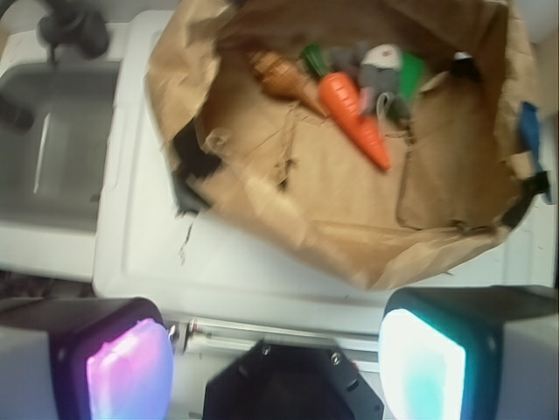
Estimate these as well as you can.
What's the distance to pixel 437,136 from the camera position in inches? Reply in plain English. In this image, the depth of pixel 437,136 is roughly 10.2 in.
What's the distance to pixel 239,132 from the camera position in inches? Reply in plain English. In this image, the depth of pixel 239,132 is roughly 10.4 in.
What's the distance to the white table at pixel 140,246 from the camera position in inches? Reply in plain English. In this image, the depth of the white table at pixel 140,246 is roughly 10.8 in.
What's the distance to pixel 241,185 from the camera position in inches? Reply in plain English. In this image, the depth of pixel 241,185 is roughly 5.7 in.
